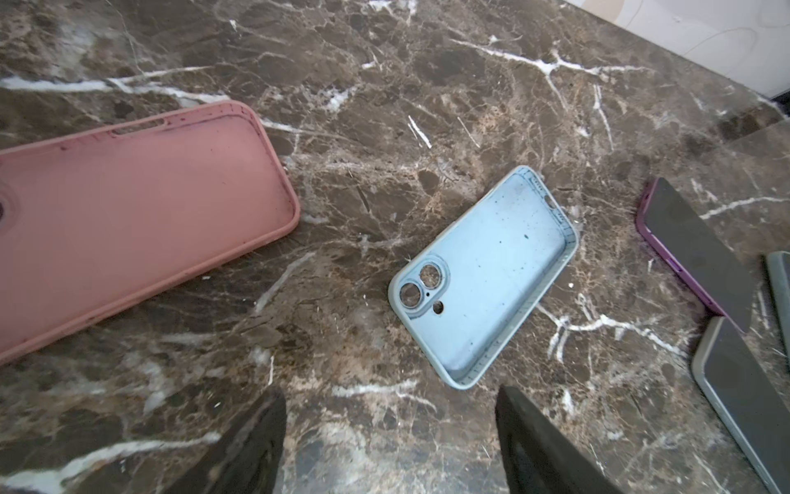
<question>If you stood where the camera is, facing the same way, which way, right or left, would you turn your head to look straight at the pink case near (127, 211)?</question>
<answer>left</answer>
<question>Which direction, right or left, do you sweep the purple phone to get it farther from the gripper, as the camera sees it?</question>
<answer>right</answer>
